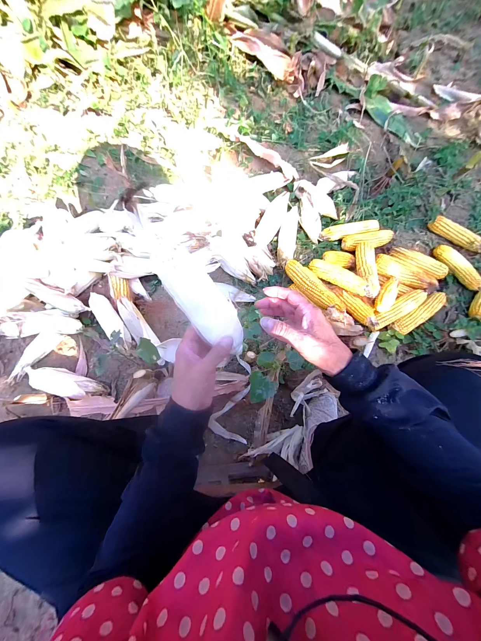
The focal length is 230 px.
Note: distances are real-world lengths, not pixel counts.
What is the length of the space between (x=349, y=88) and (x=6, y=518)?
5.352 ft

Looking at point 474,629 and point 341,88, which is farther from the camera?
point 341,88

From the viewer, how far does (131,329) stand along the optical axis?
0.700 m

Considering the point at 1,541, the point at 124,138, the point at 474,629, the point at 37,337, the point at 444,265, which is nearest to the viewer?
the point at 474,629

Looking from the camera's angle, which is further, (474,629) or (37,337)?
(37,337)

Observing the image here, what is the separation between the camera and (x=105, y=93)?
39.76 inches

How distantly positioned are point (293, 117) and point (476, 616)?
137.5 cm

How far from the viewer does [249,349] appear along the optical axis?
2.252 feet

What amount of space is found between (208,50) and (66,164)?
0.813 m

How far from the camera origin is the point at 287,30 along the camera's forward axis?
0.999 metres

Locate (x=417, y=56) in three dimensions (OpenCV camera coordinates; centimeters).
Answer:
(78.3, -116.9, 103.0)

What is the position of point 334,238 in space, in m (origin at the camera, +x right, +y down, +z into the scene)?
(0.326, -0.285, 0.804)

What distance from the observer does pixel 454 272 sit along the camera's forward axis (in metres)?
0.766

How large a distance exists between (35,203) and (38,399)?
2.462 ft

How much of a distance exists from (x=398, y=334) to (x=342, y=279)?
23.4 cm

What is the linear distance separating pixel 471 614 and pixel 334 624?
90 mm

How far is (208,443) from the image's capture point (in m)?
0.646

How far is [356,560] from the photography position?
205 millimetres

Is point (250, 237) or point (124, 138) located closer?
point (250, 237)

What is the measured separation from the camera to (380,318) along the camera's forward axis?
69.4 cm

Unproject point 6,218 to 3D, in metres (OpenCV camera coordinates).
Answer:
(-0.864, -0.378, 0.857)

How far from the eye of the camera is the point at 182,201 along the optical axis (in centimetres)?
82.4

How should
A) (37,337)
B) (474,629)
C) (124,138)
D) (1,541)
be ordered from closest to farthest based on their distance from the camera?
(474,629) → (1,541) → (37,337) → (124,138)
